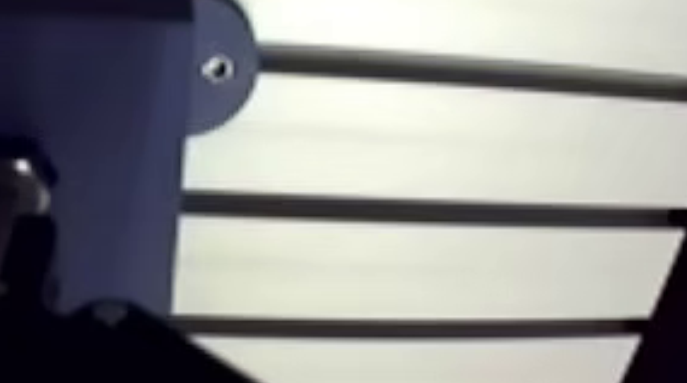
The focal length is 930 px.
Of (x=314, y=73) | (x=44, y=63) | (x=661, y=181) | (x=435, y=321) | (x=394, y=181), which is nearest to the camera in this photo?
(x=44, y=63)

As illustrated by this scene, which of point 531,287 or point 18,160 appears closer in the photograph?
point 18,160

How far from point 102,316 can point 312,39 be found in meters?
0.148

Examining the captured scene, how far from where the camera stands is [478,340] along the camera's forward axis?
337 millimetres

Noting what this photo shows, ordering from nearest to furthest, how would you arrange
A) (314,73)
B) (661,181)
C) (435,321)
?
1. (314,73)
2. (661,181)
3. (435,321)

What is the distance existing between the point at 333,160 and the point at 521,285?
9.1 cm

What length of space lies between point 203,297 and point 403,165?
7.9 centimetres

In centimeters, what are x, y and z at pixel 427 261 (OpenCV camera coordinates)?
(2.9, 2.3, 31.1)

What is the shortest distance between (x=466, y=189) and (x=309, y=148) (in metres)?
0.055

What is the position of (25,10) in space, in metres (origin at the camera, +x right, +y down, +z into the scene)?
(-0.063, -0.036, 0.173)

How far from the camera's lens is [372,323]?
1.081 feet

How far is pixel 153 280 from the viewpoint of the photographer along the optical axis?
0.207m

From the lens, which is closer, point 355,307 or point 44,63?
point 44,63

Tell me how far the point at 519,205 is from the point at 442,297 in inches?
1.63

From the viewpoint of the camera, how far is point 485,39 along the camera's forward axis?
269 mm

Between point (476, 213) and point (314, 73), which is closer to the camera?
point (314, 73)

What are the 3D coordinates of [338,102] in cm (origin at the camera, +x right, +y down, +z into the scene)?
(-0.1, -2.6, 27.2)

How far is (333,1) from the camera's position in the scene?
0.255 m

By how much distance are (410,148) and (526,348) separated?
0.344 ft

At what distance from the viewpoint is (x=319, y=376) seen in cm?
33.2

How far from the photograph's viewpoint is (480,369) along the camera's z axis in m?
0.345

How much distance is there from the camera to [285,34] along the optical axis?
10.14 inches

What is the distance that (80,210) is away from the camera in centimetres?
19.5
